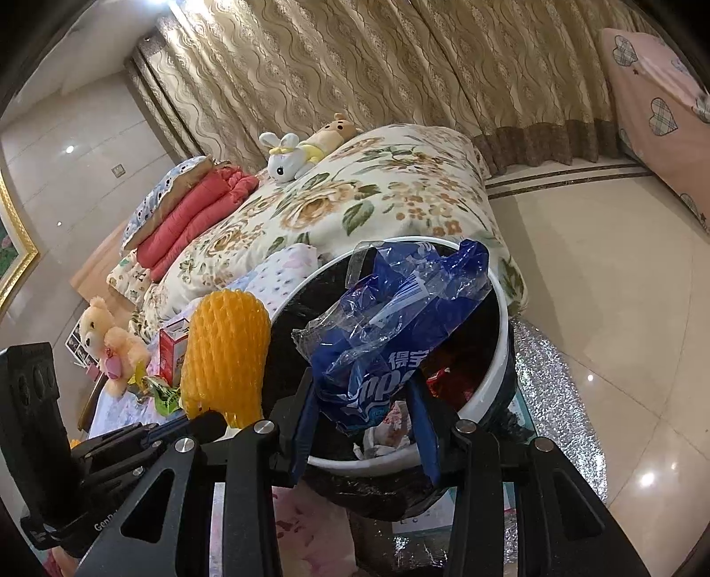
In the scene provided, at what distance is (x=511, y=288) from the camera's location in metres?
0.403

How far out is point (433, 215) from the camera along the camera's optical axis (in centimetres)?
39.7

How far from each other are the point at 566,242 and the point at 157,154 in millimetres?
2494

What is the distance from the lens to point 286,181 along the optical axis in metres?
0.785

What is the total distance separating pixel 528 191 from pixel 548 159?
39.8cm

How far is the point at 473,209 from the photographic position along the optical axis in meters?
0.426

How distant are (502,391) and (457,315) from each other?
0.069m

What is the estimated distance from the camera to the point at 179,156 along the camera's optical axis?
1460 millimetres

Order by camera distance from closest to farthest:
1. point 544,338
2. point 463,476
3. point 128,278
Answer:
1. point 463,476
2. point 544,338
3. point 128,278

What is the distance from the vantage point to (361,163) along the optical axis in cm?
55.2

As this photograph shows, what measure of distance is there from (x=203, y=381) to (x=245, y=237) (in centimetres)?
58.5

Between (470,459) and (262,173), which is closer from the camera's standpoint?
(470,459)

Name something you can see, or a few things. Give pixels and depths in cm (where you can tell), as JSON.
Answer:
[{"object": "foam net", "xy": [227, 351]}, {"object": "crumpled blue plastic wrapper", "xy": [400, 320], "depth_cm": 10.6}, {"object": "tiled floor", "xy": [599, 288]}]

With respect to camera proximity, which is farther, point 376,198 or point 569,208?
point 569,208

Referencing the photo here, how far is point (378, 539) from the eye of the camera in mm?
253

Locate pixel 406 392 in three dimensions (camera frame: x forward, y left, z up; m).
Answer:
(0.109, -0.019, -0.037)

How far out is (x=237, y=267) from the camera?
0.587 meters

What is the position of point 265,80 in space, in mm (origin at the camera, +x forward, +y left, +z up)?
(1098, 547, 1288)
